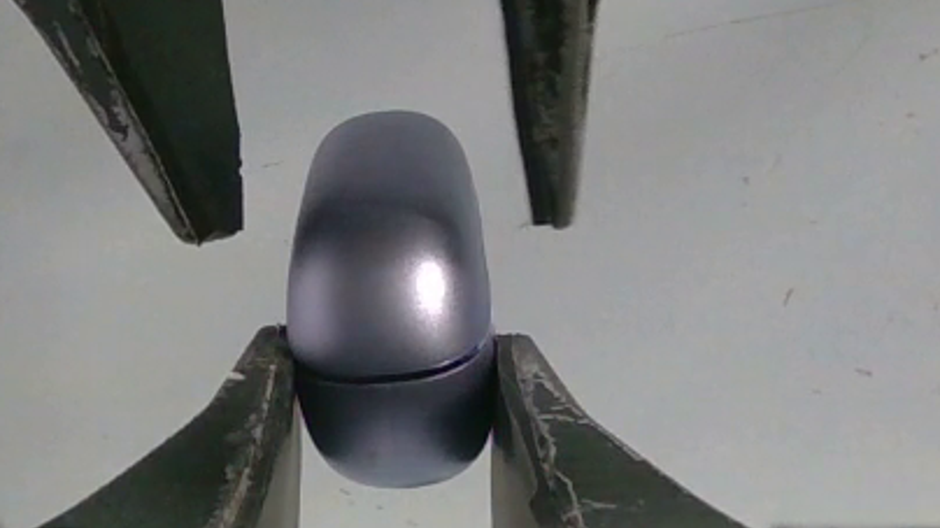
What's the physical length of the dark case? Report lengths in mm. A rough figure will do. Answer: 54 millimetres
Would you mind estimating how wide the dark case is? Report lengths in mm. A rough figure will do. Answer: 26 millimetres
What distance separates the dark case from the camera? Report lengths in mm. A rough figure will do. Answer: 126 millimetres
